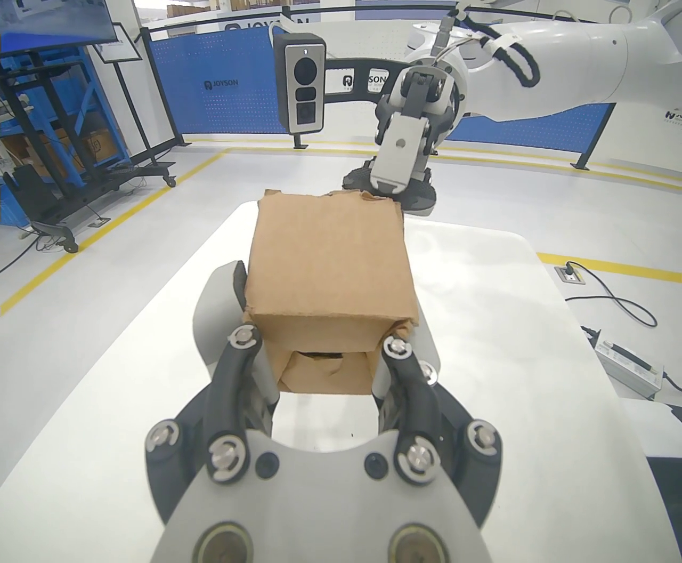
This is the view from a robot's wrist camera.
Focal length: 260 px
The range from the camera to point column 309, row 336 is 10.4cm.
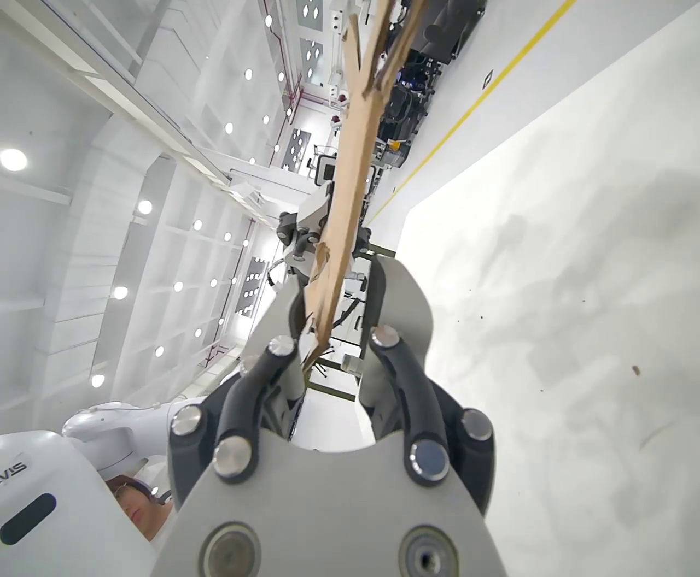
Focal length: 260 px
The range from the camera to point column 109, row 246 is 304.3cm.
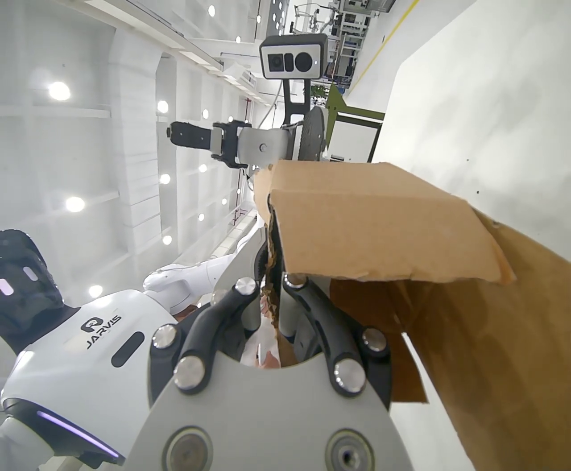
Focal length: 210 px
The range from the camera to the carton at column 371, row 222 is 7.3cm.
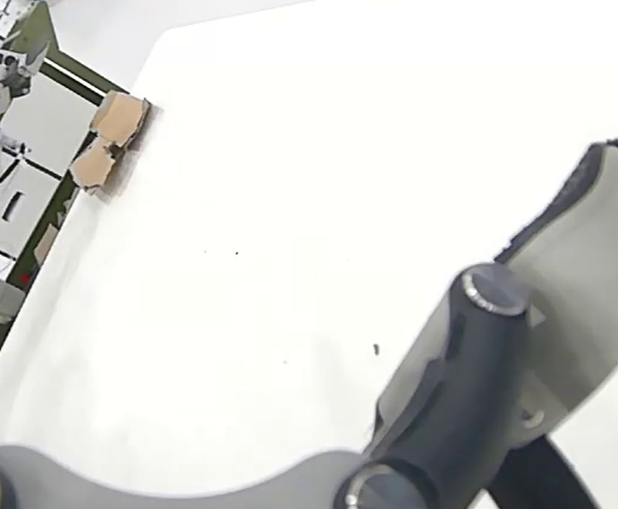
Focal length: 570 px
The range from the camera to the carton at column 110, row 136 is 69.0cm.
